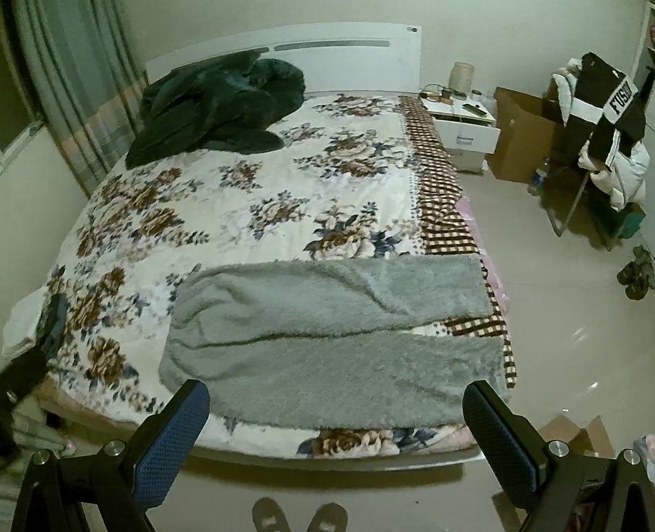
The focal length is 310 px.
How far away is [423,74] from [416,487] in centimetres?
213.0

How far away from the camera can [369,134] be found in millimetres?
1254

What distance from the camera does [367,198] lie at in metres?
0.980

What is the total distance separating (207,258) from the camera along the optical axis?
0.878m

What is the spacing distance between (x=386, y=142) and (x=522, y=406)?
4.020 ft

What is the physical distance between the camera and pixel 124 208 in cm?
107.8

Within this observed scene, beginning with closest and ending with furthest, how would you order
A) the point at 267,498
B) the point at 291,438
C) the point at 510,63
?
1. the point at 291,438
2. the point at 267,498
3. the point at 510,63

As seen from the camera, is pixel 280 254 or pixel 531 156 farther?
pixel 531 156

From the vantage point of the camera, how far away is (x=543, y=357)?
3.428 ft

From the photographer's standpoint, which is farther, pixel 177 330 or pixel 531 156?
pixel 531 156

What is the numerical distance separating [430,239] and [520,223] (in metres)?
1.088

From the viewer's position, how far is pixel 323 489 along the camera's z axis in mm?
829

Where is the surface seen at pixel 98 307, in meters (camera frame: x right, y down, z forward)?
(-0.766, 0.117, 0.798)

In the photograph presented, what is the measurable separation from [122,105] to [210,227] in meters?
1.365

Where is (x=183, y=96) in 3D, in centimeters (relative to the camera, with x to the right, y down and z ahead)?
(-73.8, -88.4, 126.4)

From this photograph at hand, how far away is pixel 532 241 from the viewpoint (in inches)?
57.13

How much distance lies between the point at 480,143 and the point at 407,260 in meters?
1.204

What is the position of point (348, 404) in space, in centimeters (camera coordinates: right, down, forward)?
(4.5, 29.8, 61.2)

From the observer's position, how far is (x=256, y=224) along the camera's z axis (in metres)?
0.945

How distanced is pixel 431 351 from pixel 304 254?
0.429 metres

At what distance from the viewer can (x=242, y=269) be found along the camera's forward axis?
0.831m

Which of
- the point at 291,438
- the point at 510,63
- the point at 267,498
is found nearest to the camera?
the point at 291,438

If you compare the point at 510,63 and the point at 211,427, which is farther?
the point at 510,63
